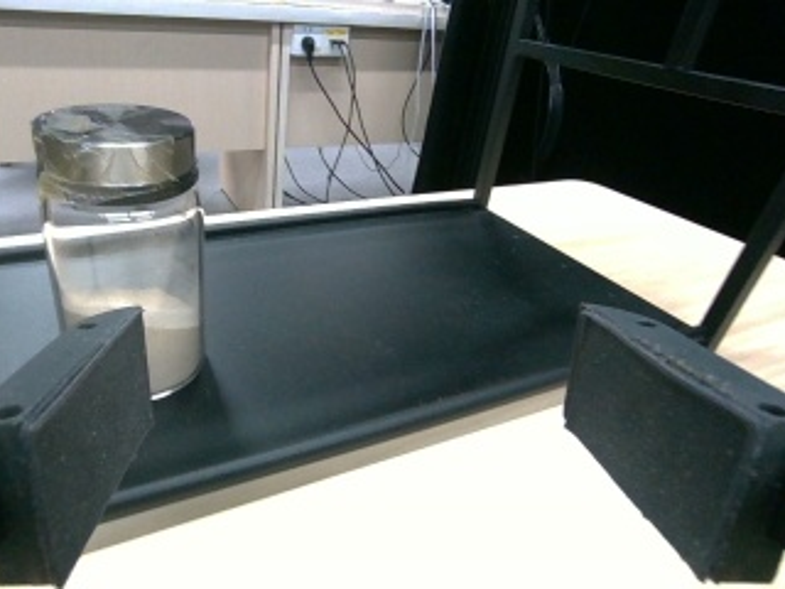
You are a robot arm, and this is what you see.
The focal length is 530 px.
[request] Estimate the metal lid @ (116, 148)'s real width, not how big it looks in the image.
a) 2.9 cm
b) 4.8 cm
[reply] b) 4.8 cm
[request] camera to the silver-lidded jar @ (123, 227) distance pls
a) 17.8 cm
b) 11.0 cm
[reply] a) 17.8 cm
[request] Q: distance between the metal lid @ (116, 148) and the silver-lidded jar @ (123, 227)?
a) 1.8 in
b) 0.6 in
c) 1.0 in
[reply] c) 1.0 in
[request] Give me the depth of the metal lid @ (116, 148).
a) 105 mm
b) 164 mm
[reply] b) 164 mm
